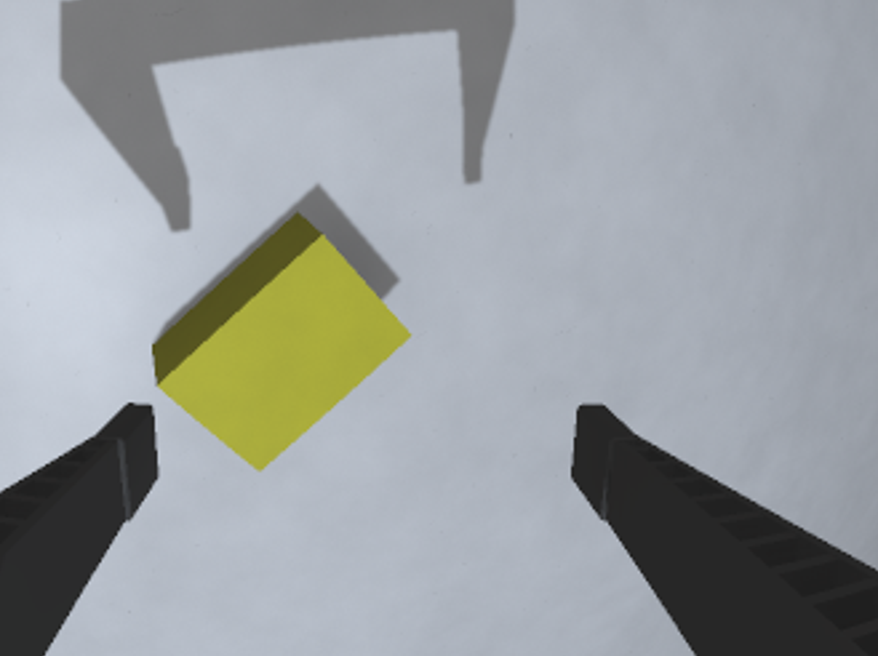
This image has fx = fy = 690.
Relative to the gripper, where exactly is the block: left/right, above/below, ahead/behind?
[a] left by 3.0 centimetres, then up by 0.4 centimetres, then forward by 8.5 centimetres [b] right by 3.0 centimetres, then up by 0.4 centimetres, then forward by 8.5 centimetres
a
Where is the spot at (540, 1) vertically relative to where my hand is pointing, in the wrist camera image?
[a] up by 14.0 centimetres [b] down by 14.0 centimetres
a
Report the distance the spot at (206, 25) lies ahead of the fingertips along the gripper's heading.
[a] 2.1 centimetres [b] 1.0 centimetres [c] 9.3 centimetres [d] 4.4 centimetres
c
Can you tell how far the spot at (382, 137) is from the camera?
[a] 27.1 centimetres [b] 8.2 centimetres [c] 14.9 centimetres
a
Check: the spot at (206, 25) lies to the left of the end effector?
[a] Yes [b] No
a
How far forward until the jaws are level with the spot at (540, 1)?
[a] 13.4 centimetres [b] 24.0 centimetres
a
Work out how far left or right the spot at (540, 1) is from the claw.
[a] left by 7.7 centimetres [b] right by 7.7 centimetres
b
